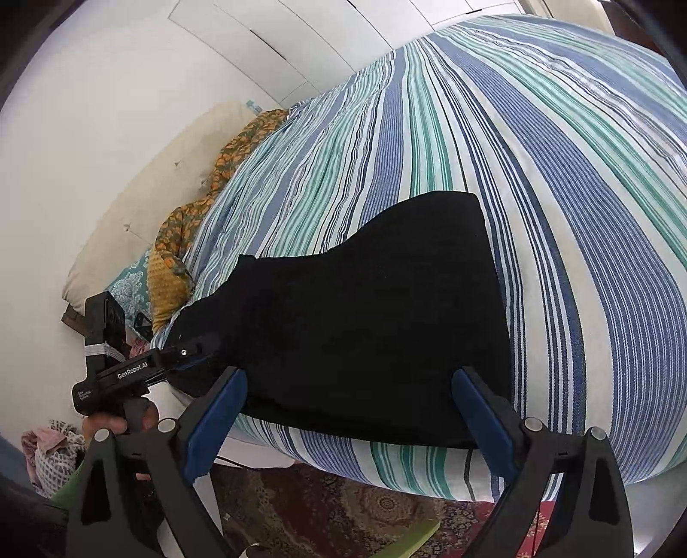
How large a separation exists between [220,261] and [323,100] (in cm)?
112.4

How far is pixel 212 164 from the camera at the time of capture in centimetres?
117.9

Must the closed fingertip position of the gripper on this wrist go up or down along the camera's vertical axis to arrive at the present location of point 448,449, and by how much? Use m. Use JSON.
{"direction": "down", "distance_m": 0.047}

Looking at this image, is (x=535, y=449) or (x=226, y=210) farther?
(x=226, y=210)

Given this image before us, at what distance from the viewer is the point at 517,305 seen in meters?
0.129

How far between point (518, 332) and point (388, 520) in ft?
2.143

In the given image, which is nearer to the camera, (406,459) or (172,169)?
(406,459)

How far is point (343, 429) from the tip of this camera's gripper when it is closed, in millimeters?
49

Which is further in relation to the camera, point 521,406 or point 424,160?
point 424,160

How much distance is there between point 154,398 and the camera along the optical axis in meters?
0.347

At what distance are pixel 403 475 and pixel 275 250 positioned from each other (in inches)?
14.95

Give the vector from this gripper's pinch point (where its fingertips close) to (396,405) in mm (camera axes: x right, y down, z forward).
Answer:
(26, 23, 3)

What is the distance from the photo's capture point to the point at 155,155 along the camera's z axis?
100.9 cm

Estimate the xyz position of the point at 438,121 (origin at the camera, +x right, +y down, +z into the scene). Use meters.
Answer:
(0.136, -0.259, 0.312)

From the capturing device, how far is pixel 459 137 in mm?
266

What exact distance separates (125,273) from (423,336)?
1.137 m

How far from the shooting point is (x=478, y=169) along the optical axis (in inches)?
8.60

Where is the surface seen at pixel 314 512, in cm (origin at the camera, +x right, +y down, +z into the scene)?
(-9.4, 64.9, 59.1)

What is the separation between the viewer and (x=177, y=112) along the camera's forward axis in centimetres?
115.4

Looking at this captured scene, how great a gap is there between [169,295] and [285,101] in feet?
7.294

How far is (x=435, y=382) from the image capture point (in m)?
0.127

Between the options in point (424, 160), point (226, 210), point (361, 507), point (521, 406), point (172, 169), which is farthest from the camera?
point (172, 169)

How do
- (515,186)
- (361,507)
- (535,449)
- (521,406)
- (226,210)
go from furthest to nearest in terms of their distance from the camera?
(226,210) > (361,507) > (515,186) > (521,406) > (535,449)

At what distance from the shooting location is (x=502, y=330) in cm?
12.4

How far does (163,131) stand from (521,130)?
177.3cm

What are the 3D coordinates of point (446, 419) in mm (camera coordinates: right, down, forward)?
(49, 61, 113)

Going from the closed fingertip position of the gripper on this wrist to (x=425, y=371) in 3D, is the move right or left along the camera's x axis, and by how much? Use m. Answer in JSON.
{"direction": "right", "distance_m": 0.042}
